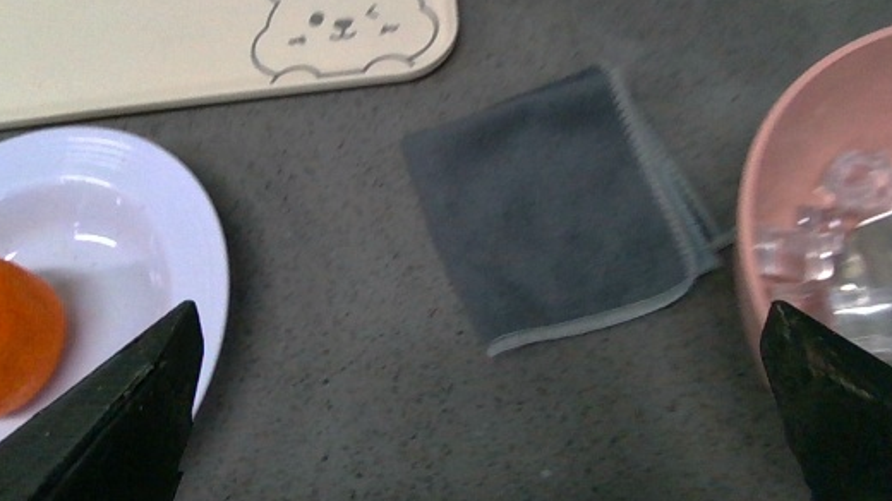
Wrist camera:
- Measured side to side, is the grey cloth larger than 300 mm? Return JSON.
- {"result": false}
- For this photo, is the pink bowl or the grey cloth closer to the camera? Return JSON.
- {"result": "pink bowl"}
